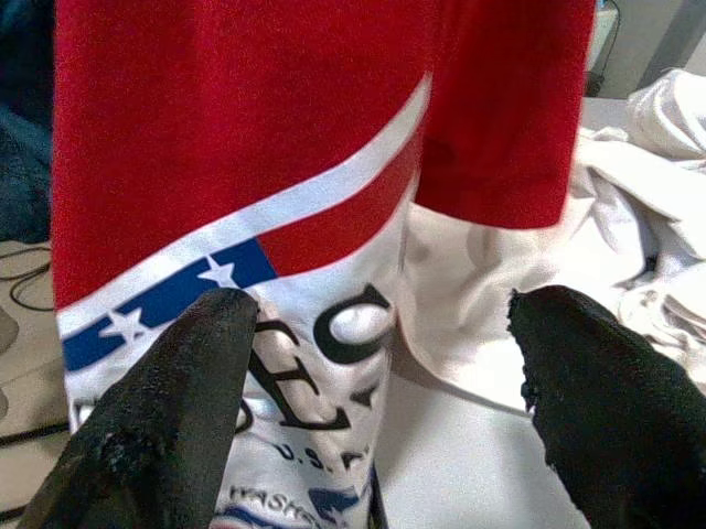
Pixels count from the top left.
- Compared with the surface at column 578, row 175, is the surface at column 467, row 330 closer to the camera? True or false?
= true
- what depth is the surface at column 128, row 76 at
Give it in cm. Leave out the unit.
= 8.9
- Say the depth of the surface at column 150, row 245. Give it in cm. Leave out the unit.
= 10.7
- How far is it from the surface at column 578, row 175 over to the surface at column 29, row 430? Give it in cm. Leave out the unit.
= 106.5
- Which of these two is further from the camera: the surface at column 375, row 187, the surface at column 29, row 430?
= surface at column 29, row 430
